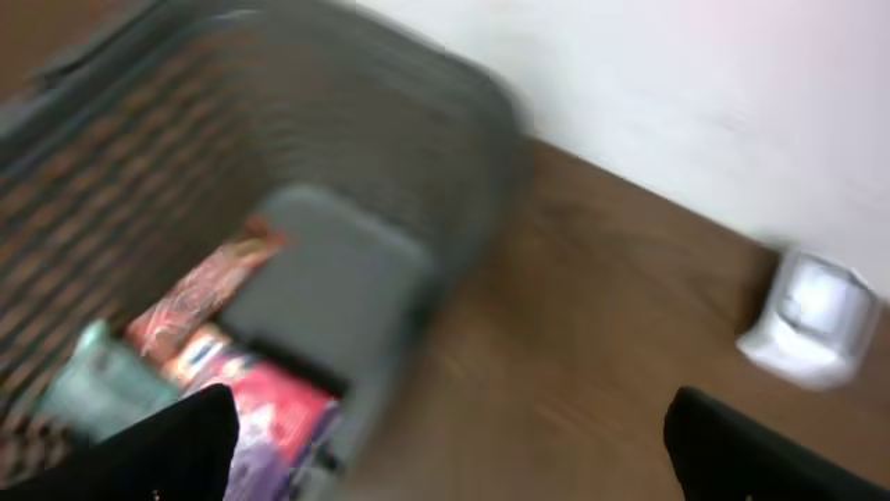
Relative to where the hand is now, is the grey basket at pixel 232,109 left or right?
left
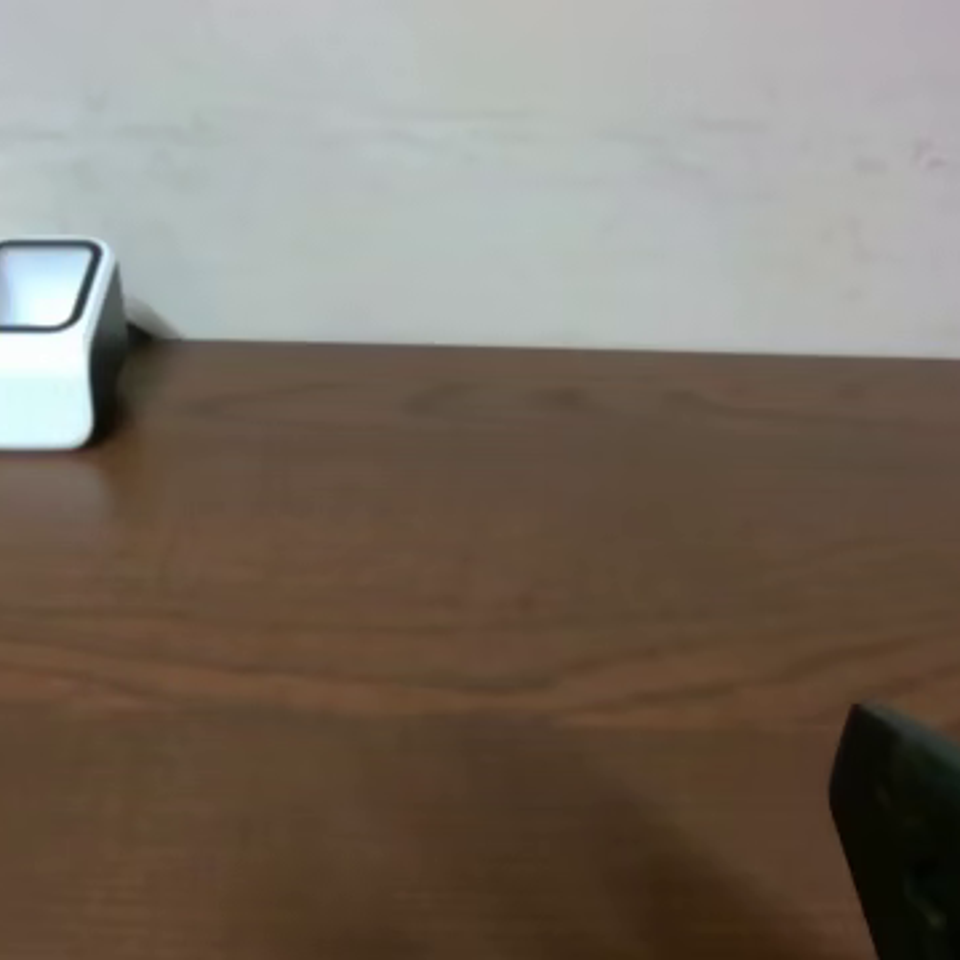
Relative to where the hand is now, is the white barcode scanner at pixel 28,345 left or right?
left
